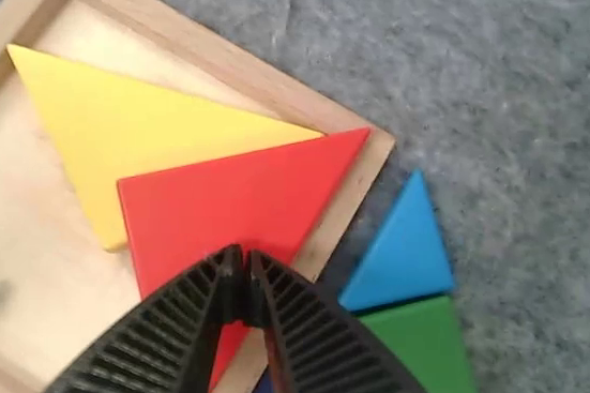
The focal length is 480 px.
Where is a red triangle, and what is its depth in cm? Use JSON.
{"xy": [248, 196], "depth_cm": 13.4}
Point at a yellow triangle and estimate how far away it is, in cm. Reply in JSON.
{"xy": [131, 132], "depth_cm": 14.4}
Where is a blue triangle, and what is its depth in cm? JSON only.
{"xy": [403, 250], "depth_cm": 13.7}
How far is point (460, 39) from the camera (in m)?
0.16
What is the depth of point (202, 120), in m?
0.14
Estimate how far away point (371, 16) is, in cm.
16.0
